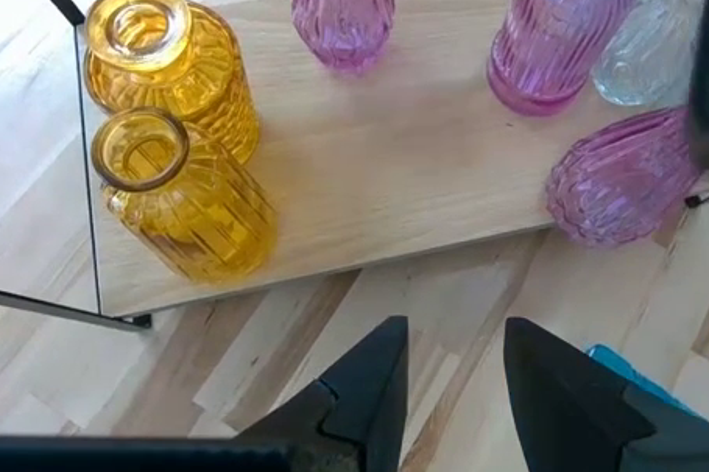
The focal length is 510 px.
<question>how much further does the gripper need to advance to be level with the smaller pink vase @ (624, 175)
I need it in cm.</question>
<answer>Looks like 15.6 cm.</answer>
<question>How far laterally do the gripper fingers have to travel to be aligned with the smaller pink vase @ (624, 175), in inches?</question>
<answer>That's 3.7 in to the right.</answer>
